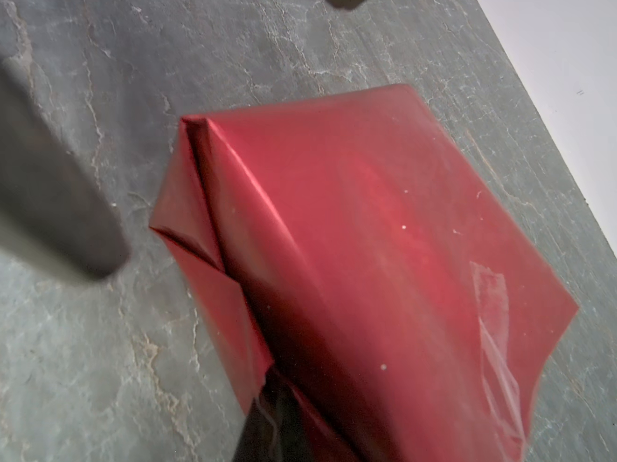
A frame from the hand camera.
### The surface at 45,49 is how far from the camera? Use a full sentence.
In this image, the depth of the surface at 45,49 is roughly 6.1 inches.

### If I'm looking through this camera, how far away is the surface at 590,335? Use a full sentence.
The surface at 590,335 sits 13.3 inches from the camera.

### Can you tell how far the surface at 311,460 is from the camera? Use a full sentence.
From where the picture was taken, the surface at 311,460 is about 2.6 inches away.

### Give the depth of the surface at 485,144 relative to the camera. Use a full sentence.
The camera sees the surface at 485,144 at a depth of 14.5 inches.

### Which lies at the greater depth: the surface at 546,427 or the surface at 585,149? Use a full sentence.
Of the surface at 546,427 and the surface at 585,149, the one sitting further away is the surface at 585,149.

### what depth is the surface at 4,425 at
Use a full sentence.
The range from the camera to the surface at 4,425 is 4.1 inches.

